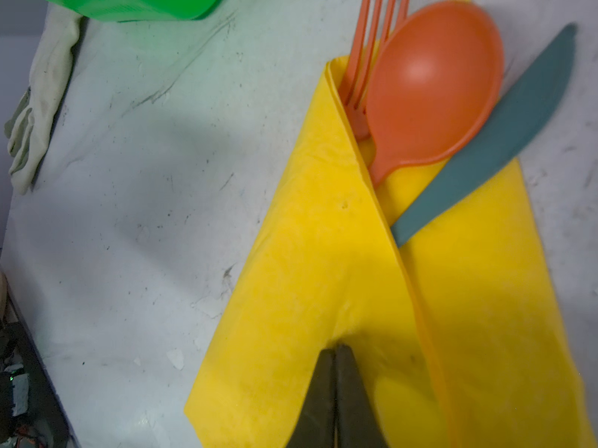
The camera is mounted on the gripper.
> Taking x as the pixel column, increasing rightward, which object would argmax over x return: the teal knife at pixel x=523, y=111 or the orange spoon at pixel x=433, y=87?
the teal knife
> To bring the orange spoon at pixel x=433, y=87 horizontally closer to the teal knife at pixel x=523, y=111, is moving it rightward in the image the wrong way?
no
